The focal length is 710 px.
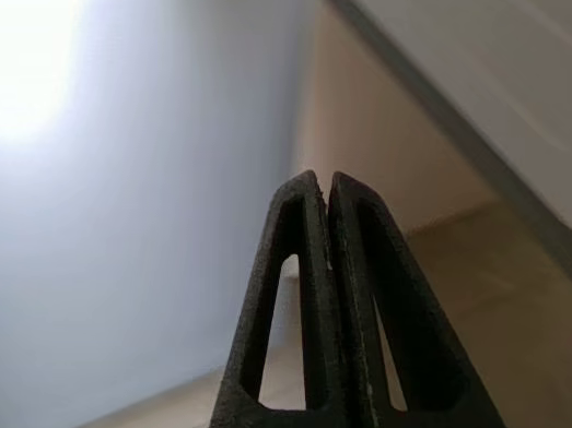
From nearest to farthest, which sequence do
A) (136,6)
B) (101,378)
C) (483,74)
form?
(483,74) < (136,6) < (101,378)

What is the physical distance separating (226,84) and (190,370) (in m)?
0.534

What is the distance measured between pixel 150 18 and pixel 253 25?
4.78 inches

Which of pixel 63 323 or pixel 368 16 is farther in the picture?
pixel 63 323

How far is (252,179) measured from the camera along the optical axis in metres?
0.951

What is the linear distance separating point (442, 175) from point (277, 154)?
467 mm

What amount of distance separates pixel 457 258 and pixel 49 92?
938mm

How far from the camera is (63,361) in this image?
1.006 meters

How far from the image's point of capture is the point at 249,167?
36.75 inches

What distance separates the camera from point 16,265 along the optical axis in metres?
0.852

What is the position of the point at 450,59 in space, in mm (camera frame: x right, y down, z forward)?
(107, -103, 477)

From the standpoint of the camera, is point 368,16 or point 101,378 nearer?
point 368,16

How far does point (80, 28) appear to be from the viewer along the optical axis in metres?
0.700

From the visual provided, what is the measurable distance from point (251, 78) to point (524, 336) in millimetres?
768

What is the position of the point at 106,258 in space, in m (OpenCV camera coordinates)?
(-0.231, 0.055, 0.915)

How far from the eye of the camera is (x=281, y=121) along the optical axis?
0.908 m

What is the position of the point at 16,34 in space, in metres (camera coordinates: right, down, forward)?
(-0.255, -0.171, 0.671)

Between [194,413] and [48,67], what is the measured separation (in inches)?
26.61

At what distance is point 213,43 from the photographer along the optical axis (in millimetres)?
785

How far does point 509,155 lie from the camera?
0.441 metres

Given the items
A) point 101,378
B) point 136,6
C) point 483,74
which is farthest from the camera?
point 101,378

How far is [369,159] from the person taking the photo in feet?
3.881

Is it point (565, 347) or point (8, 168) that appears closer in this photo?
point (8, 168)
